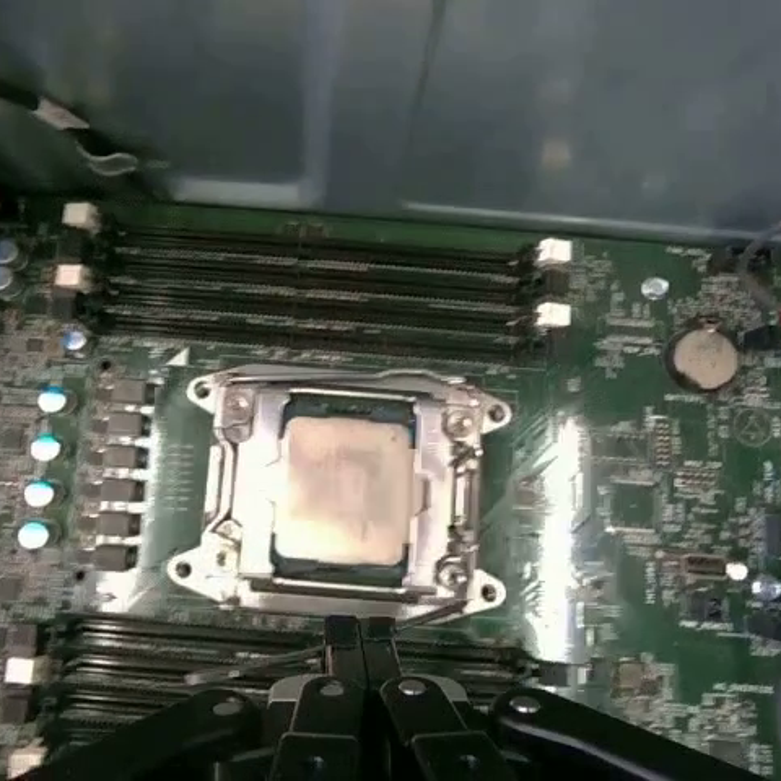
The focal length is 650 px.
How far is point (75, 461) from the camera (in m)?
0.20
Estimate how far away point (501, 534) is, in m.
0.20
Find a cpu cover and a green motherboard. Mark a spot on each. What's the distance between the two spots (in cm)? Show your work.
Cpu cover: pixel (239, 475), depth: about 19.8 cm
Green motherboard: pixel (617, 490), depth: about 20.4 cm
Difference across the image: about 11.9 cm
Depth difference = 20.4 - 19.8 = 0.6 cm
Total distance = sqrt(difference across the image^2 + depth difference^2) = sqrt(11.9^2 + 0.6^2) = 11.9 cm
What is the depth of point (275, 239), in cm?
21.2
